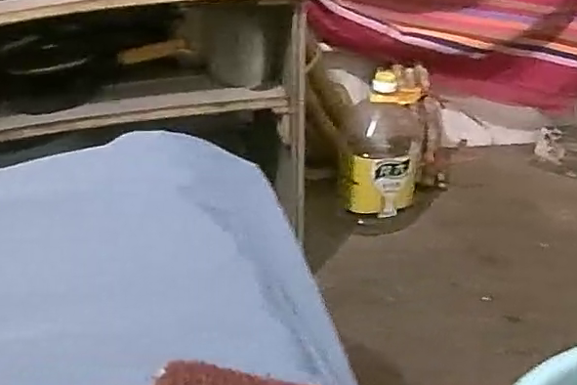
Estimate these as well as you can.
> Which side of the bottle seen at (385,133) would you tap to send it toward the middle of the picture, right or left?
Right
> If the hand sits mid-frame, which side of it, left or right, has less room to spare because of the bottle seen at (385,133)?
Right
